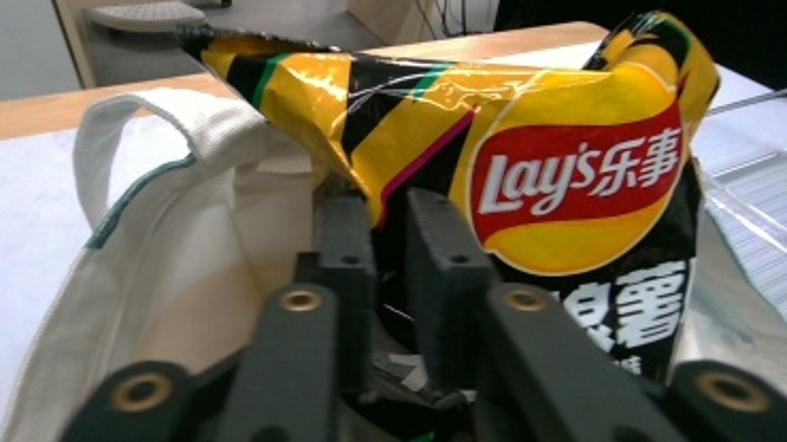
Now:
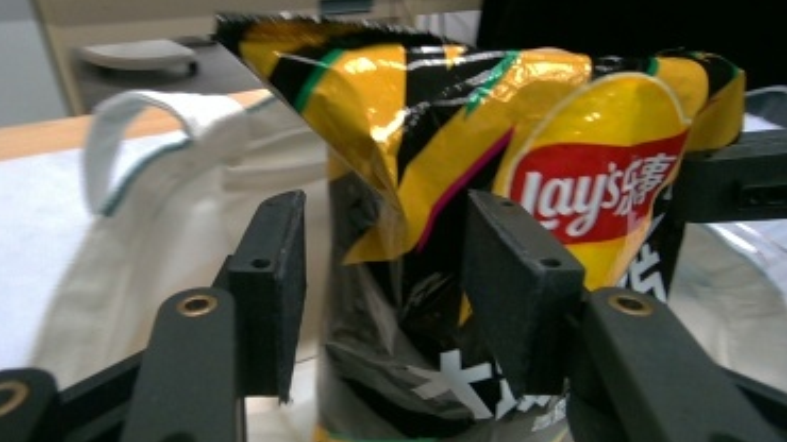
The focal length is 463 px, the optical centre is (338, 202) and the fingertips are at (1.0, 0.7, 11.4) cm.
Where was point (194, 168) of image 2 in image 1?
[199, 178]
